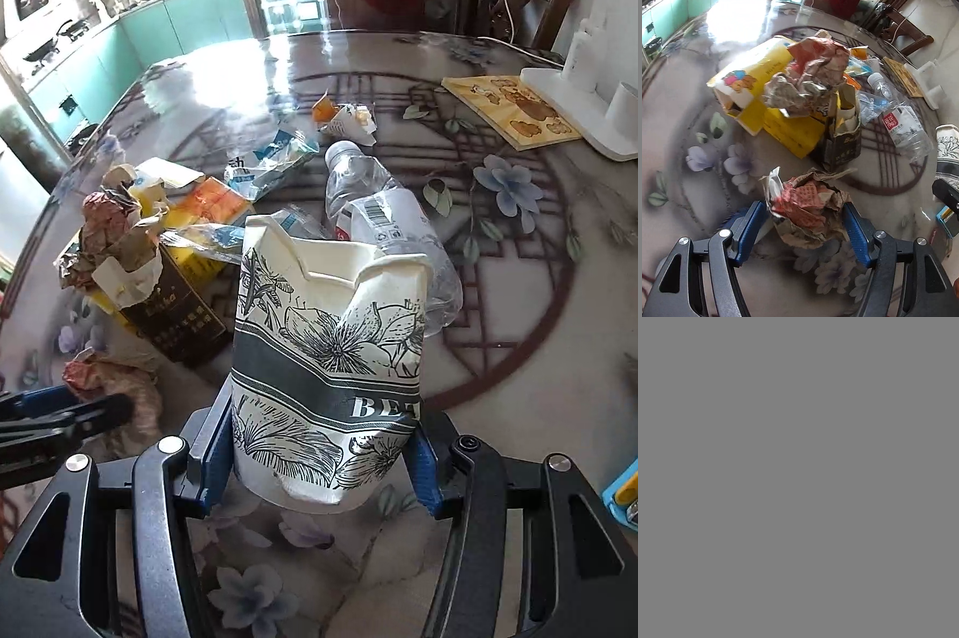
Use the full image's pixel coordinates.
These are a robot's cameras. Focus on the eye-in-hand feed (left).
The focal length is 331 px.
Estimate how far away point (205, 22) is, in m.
1.799
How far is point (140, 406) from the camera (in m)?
0.181
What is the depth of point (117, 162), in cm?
36.9
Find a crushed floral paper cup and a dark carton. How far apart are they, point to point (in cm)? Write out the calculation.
Crushed floral paper cup: pixel (331, 363), depth ≈ 8.7 cm
Dark carton: pixel (172, 310), depth ≈ 19.6 cm
Difference across the image ≈ 9.6 cm
Depth difference = 19.6 − 8.7 = 10.9 cm
Straight-line distance = √(difference across the image² + depth difference²) = √(9.6² + 10.9²) = 14.5 cm
